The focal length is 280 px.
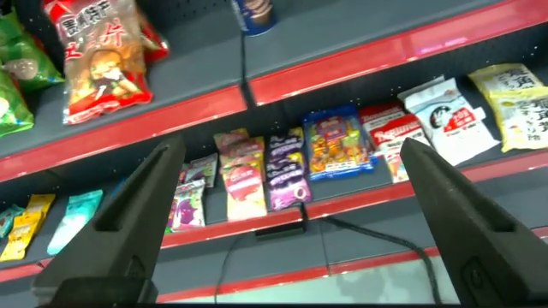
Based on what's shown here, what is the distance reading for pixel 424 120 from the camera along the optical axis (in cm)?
72.6

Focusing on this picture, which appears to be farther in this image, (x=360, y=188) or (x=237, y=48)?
(x=360, y=188)

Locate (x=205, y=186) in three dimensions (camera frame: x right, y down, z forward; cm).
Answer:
(-20.4, 7.9, 85.8)

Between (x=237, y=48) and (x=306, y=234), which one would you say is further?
(x=306, y=234)

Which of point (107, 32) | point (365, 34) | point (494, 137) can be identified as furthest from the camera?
point (494, 137)

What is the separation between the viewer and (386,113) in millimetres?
800

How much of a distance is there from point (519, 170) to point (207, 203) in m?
0.801

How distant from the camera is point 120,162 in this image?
1003mm

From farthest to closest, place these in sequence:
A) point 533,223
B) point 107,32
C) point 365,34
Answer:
point 533,223 → point 107,32 → point 365,34

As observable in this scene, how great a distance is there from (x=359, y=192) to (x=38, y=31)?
2.801 ft

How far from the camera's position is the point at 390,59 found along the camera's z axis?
39.7cm

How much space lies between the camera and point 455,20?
37.1cm

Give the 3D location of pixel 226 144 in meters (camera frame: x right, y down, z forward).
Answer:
(-0.152, -0.052, 0.932)

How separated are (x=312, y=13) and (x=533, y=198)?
1.013m

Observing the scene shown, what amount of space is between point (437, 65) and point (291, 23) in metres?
0.534

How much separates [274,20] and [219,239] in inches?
36.61

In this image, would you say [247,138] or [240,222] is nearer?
[240,222]

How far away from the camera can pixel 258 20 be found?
480 mm

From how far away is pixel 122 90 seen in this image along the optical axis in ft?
1.553

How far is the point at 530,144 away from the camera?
0.640 meters

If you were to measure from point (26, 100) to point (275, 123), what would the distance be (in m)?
0.621

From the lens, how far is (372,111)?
0.835m

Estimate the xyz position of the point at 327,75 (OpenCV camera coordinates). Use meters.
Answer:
(0.080, -0.123, 0.412)
